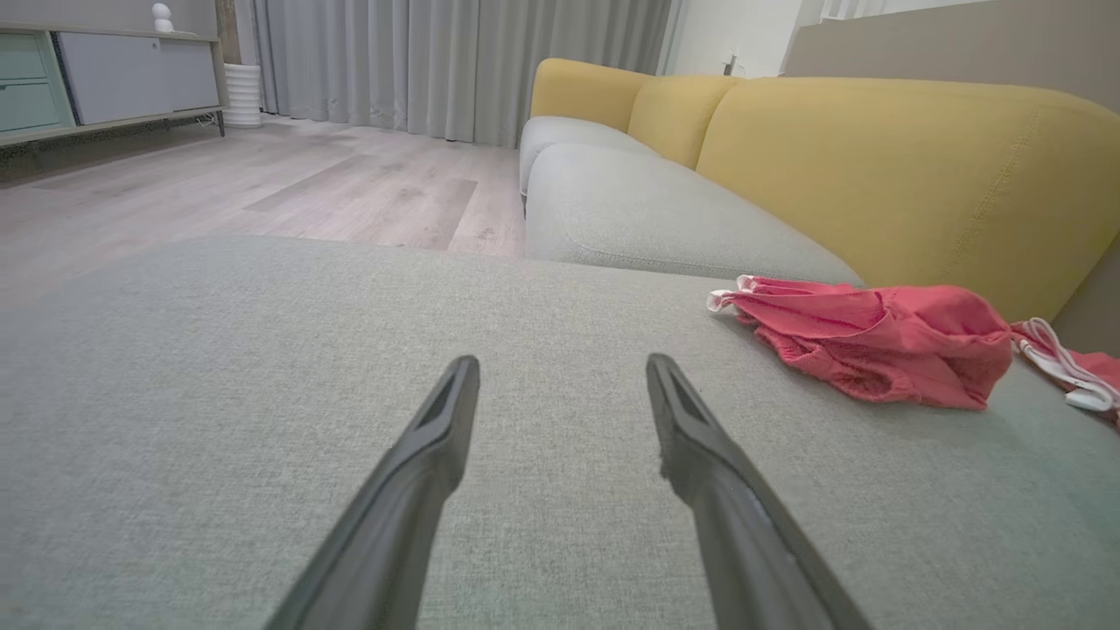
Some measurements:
grip width for the garment at (865, 341) - 0.075 m
the garment at (865, 341) observed depth - 0.278 m
